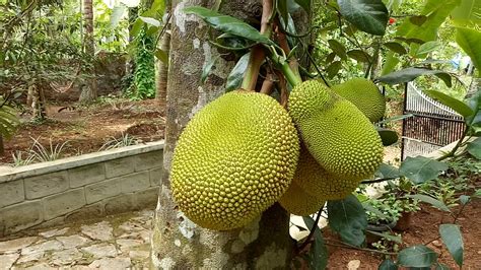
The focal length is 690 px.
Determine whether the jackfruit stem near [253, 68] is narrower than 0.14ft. Yes.
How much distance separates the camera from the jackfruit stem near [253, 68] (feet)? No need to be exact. 5ft.
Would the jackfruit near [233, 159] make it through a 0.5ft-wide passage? No.
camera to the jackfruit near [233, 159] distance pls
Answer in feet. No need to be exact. 4ft.
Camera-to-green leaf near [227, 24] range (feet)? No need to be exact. 5ft.
